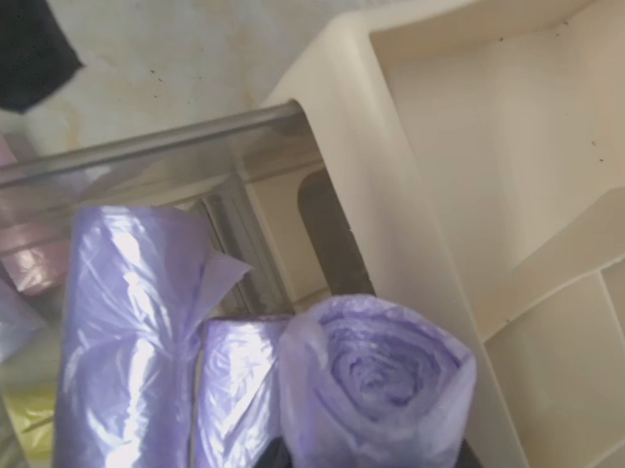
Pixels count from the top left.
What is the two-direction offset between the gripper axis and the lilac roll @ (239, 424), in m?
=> Left by 0.044 m; down by 0.030 m.
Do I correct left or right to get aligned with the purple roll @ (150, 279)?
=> Left.
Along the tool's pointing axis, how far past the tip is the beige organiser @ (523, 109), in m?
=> 0.100 m.
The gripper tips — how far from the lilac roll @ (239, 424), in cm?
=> 6.0 cm.
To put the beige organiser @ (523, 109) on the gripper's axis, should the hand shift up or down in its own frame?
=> Up.
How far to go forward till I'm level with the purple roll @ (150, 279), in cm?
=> 4.0 cm.
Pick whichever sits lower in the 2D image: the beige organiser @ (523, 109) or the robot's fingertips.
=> The robot's fingertips.
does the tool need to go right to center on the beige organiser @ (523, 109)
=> Yes.
